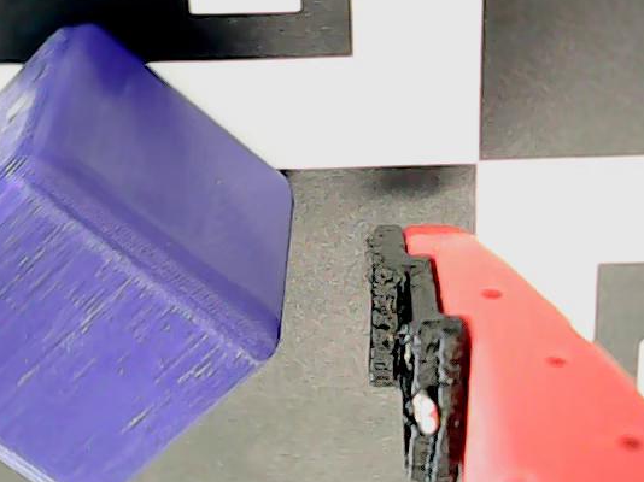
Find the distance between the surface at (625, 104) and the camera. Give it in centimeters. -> 13.6
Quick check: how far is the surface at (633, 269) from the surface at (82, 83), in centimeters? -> 10.6
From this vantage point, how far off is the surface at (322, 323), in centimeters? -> 15.8
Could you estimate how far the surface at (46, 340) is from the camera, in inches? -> 3.8
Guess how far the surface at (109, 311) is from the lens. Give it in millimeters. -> 94
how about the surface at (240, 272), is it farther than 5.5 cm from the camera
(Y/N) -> Y.
